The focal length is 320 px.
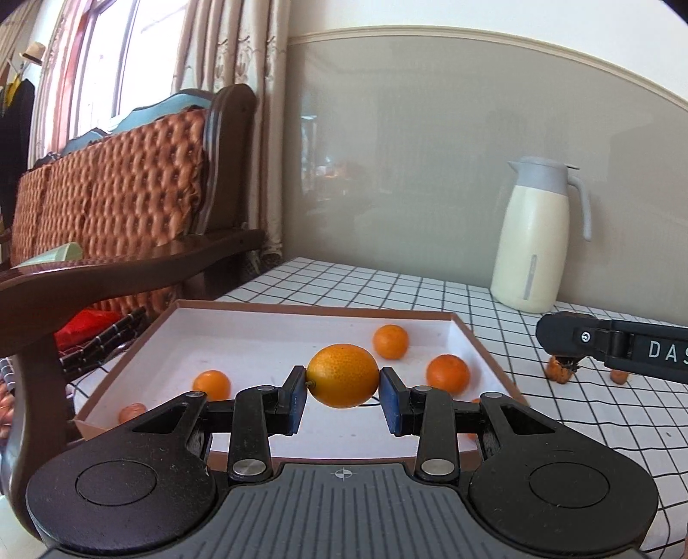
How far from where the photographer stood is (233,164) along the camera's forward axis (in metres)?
0.613

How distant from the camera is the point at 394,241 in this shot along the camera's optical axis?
2.234ft

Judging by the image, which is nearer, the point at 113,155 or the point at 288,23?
the point at 288,23

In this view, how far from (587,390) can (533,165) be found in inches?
14.40

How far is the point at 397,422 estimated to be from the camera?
10.0cm

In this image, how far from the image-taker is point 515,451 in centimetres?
6.1

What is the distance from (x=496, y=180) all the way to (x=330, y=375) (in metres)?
0.597

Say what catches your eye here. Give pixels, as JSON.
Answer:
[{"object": "shallow brown box", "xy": [482, 344]}]

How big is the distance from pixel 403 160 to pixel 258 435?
0.651 m

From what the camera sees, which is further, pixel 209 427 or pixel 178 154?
pixel 178 154

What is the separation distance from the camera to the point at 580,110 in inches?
17.70

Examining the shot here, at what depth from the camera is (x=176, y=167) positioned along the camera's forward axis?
570 mm

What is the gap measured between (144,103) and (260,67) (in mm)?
748

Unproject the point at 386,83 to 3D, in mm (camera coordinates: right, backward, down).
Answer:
(91, -575, -457)

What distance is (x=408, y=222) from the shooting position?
659 millimetres

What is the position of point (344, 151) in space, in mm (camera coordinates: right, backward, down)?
(0, -654, -319)

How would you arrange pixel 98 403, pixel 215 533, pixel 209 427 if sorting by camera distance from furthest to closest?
pixel 98 403
pixel 209 427
pixel 215 533

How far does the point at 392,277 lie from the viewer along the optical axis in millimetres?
632
